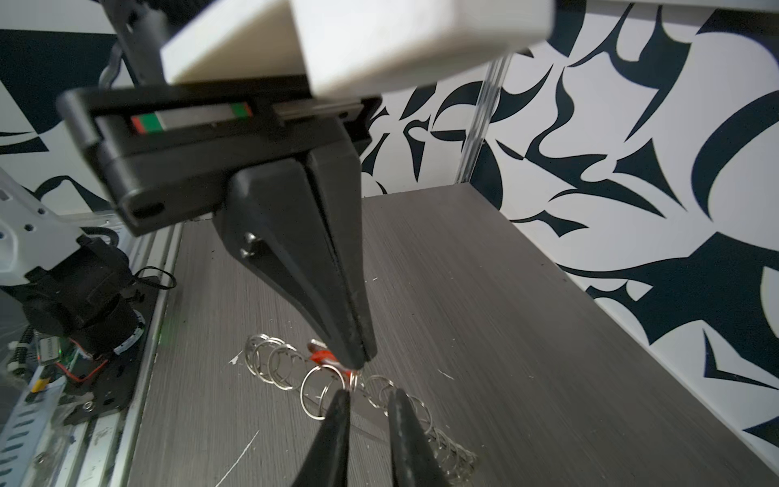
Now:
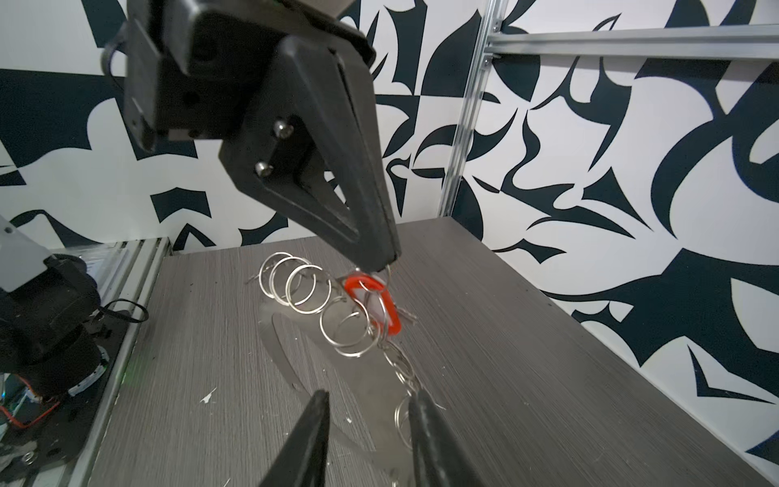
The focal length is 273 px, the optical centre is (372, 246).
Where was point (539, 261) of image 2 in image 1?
[559, 234]
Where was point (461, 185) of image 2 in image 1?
[482, 149]
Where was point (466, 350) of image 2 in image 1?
[476, 324]
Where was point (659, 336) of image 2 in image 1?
[674, 317]
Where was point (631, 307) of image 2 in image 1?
[649, 287]
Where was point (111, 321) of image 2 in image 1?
[143, 287]
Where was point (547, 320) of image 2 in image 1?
[560, 296]
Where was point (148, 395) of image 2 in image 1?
[183, 355]
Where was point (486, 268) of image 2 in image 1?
[502, 241]
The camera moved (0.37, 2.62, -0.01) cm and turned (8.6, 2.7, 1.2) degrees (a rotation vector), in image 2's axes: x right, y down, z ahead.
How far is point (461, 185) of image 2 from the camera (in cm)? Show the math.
Match in image 1: (482, 149)
Lens distortion: small
Corrected for the turn = (482, 149) rotated by (-8.6, -2.7, -1.2) degrees = (462, 192)
Disparity in y = 192 - 185 = 7 px, too small to triangulate
Estimated depth ~ 79.6 cm
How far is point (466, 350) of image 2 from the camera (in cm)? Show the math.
Match in image 1: (476, 324)
Lens distortion: small
Corrected for the turn = (476, 324) rotated by (-8.6, -2.7, -1.2) degrees = (469, 367)
Disparity in y = 367 - 350 = 17 px
Pixels from centre = 367 - 246 = 121 px
Depth = (focal length * move down - pixels from centre * move ahead) / disparity = (273 * 2.62 - 121 * (-0.01)) / 17 = (715.26 - (-1.21)) / 17 = 716.47 / 17 = 42.1 cm
